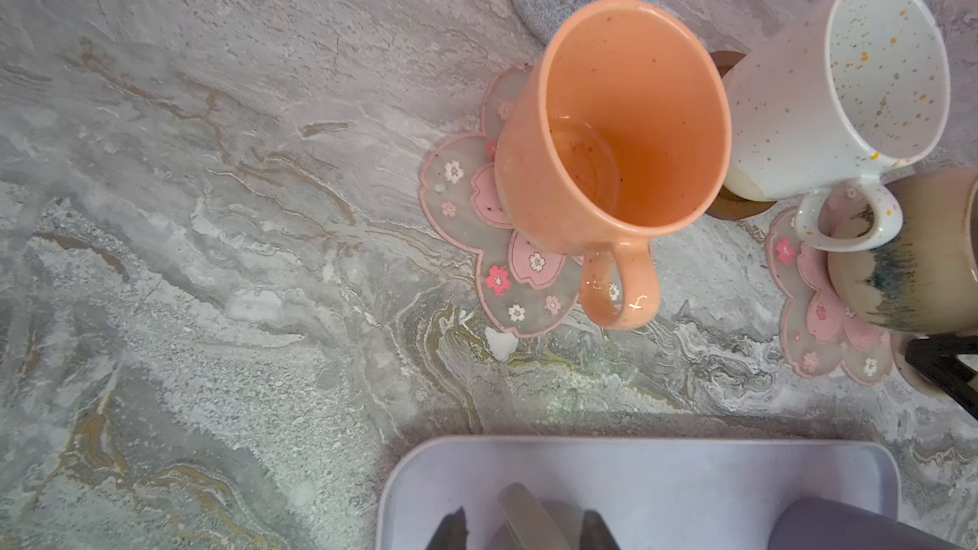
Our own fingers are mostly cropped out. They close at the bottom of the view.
tool tip to the beige cup @ (939, 259) along axis:
16 cm
forward fingertip travel left to the pink flower coaster @ (816, 316):
21 cm
